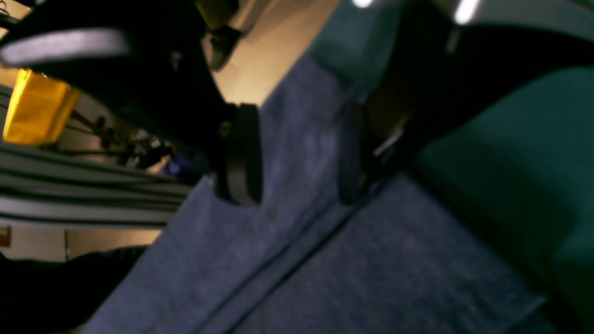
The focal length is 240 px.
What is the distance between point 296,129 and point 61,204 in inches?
10.10

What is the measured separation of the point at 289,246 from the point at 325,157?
60mm

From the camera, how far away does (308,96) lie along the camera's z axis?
0.544 feet

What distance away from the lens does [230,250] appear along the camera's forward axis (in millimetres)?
178

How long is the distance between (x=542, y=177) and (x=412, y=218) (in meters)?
0.051

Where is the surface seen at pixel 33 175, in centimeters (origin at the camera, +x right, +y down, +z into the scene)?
(-24.6, 0.9, 23.0)

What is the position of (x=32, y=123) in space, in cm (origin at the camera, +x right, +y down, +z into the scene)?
(-161.9, -26.0, 150.2)

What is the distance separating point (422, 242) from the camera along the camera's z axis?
0.115m

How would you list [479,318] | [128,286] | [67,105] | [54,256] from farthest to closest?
[54,256], [67,105], [128,286], [479,318]

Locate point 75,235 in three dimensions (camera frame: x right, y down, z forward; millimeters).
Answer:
(-2041, 647, 2318)

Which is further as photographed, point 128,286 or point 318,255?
point 128,286

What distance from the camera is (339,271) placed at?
132 millimetres

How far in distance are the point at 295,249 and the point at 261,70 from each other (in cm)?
134.6

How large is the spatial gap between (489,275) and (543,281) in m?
0.018

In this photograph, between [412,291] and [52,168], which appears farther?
[52,168]

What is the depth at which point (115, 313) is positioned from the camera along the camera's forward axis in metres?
0.232

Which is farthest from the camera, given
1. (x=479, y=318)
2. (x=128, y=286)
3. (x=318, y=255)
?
(x=128, y=286)

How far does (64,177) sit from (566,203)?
0.375 meters

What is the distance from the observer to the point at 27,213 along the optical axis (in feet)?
0.762

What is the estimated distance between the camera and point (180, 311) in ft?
0.624

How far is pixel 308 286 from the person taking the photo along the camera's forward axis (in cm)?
14.1

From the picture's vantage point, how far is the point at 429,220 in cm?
11.6

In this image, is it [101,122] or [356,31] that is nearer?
[356,31]
